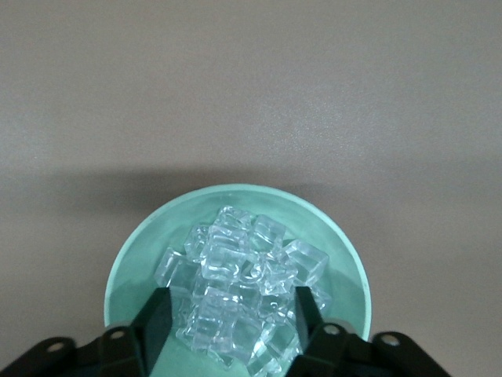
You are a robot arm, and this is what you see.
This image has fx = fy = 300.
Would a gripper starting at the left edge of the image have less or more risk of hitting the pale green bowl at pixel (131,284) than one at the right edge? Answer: More
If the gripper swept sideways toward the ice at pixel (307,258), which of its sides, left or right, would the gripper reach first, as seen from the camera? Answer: Left
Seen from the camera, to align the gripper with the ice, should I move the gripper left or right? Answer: Right
